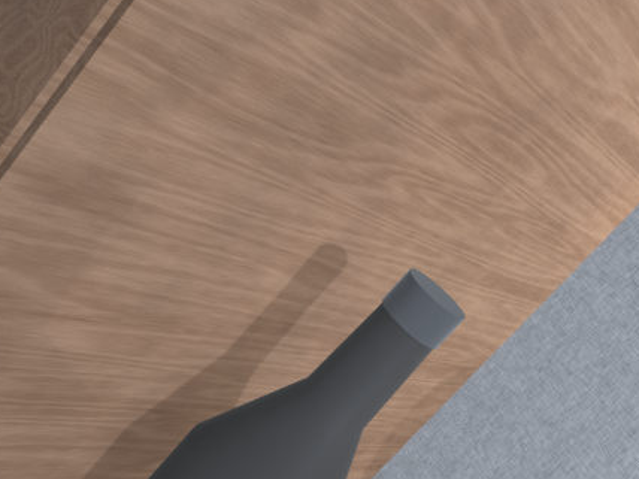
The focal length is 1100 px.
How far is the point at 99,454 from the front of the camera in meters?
0.486

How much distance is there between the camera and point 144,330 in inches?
17.19

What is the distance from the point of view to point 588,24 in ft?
1.634

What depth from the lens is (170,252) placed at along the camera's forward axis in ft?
1.346

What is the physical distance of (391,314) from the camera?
438 millimetres

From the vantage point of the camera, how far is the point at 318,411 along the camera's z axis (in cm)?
44.5

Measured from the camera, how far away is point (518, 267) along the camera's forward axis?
0.663 m

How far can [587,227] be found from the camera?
2.265ft

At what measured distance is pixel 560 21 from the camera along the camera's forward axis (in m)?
0.479
